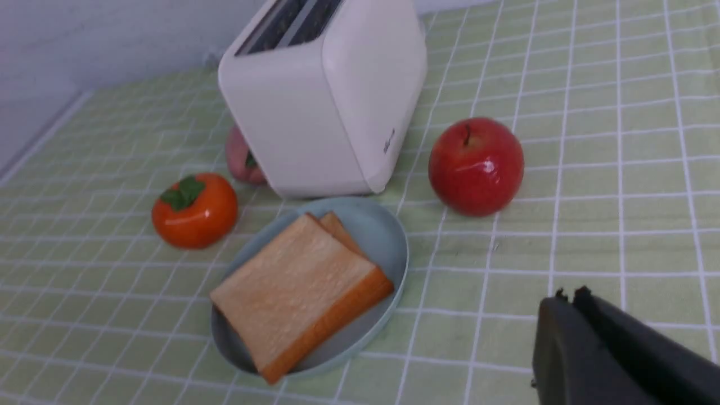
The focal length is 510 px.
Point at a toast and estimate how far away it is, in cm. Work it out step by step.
Position in the image: (308, 284)
Edges: (240, 336), (356, 246)
Apparent size = √((356 − 240)² + (336 − 246)²) = 147 px
Physical size ≈ 11.9 cm
Distance = focal length × physical size ÷ apparent size = 510 × 11.9 ÷ 147 = 41.3 cm
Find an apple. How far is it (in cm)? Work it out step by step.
Position in the image: (476, 166)
Edges: (442, 201), (510, 132)
Apparent size = √((510 − 442)² + (201 − 132)²) = 97 px
Physical size ≈ 7.9 cm
Distance = focal length × physical size ÷ apparent size = 510 × 7.9 ÷ 97 = 41.5 cm
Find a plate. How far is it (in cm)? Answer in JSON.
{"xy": [373, 226], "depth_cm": 48.6}
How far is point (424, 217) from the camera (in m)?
0.479
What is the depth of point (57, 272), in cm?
65.2
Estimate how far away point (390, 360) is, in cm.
38.6
